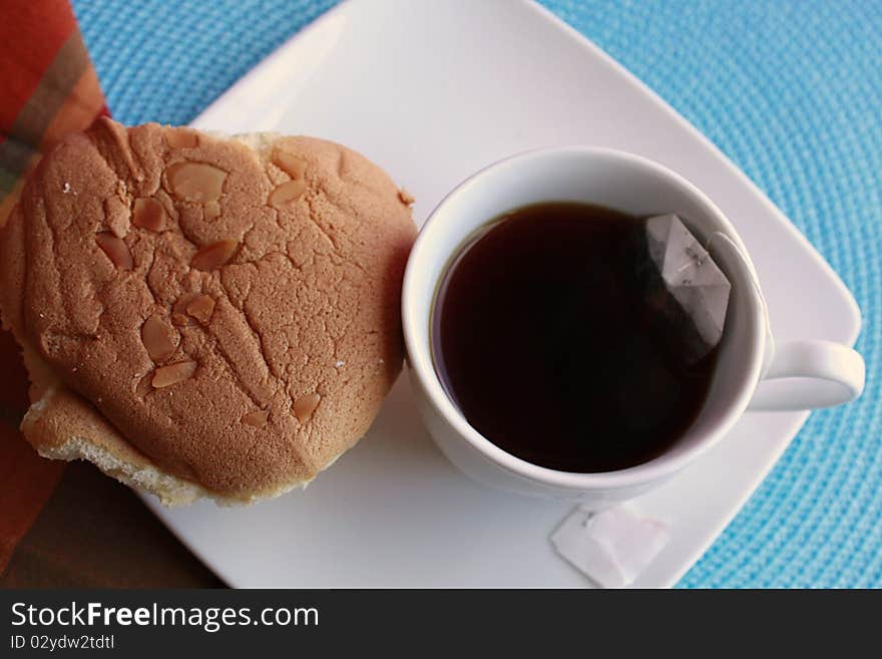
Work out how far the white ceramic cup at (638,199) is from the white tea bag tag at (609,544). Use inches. 3.5
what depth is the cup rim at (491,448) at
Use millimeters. 324
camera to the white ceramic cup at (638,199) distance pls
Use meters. 0.353
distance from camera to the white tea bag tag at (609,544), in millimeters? 367
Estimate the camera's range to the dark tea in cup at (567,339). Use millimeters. 359
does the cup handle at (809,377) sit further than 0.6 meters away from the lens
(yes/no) no
